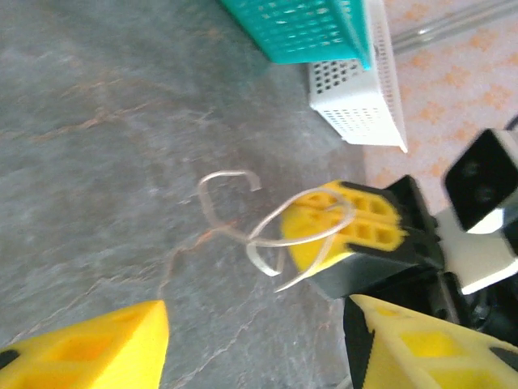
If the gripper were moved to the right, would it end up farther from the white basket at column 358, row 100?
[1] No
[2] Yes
[1]
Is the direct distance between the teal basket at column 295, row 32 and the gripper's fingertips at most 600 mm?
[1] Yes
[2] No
[1]
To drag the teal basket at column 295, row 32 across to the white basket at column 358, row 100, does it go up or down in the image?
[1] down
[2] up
[1]
